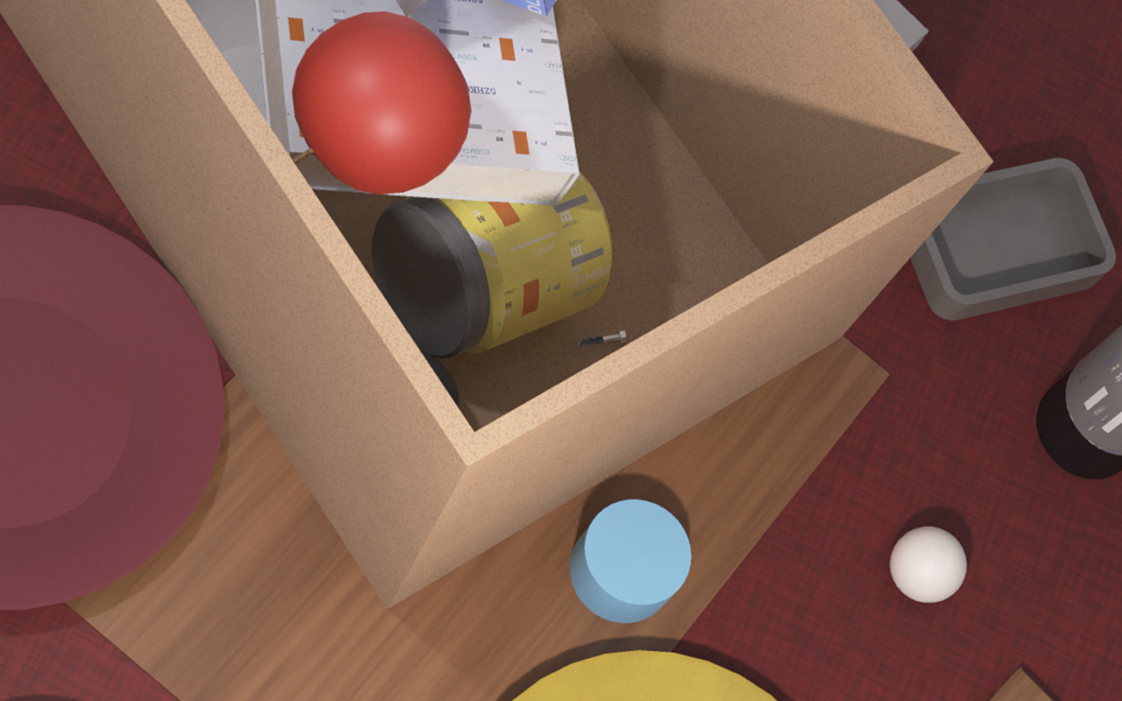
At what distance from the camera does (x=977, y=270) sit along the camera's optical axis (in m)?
1.330

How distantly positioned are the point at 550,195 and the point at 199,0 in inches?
9.06

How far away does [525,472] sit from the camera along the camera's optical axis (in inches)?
42.41

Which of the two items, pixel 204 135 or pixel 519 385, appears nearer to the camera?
pixel 204 135

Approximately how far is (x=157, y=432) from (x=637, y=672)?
10.60 inches

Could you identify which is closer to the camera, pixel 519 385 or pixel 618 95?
pixel 519 385

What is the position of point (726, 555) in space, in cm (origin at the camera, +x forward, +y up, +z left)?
(123.3, -10.8, -8.7)

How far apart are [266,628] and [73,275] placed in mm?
207

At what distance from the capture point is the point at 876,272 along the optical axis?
117.3cm

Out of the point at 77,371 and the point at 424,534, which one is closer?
the point at 424,534

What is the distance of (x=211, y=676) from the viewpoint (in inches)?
45.25

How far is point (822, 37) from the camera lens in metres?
1.147

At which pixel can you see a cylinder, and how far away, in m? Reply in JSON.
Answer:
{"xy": [630, 561], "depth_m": 1.183}

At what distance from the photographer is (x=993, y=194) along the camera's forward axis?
4.434ft

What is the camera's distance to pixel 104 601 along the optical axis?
1151 millimetres

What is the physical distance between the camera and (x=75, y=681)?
113.5 centimetres

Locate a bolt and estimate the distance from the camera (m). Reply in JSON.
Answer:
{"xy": [601, 339], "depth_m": 1.255}

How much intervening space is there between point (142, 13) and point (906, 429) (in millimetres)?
482

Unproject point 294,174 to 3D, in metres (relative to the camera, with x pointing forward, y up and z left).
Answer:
(1.016, 0.076, 0.115)
